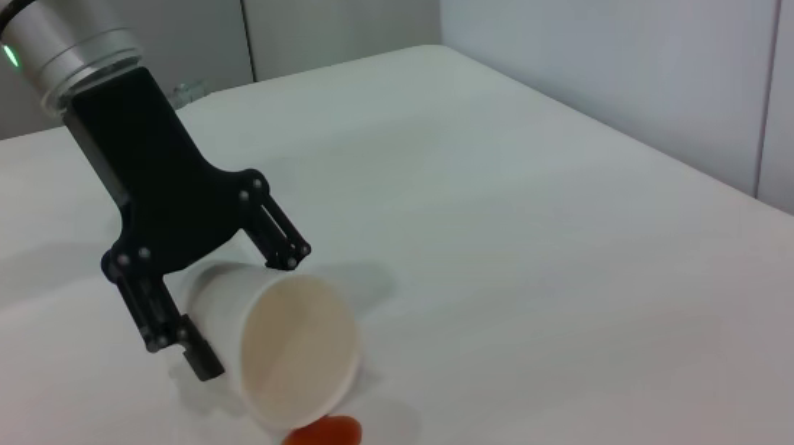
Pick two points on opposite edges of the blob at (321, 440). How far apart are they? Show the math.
Physical span ≈ 3.7 cm
Endpoints: (284, 440), (360, 440)
Span in pixels = 360 − 284 = 76 px
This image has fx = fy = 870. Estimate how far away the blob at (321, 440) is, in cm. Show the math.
Distance from the camera = focal length × physical span ÷ span in pixels = 870 × 3.7 ÷ 76 = 42.4 cm
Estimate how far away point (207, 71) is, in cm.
160.6
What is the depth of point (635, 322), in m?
0.482
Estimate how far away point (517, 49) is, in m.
0.833
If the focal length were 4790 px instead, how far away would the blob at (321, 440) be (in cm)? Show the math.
Distance from the camera = focal length × physical span ÷ span in pixels = 4790 × 3.7 ÷ 76 = 233.2 cm
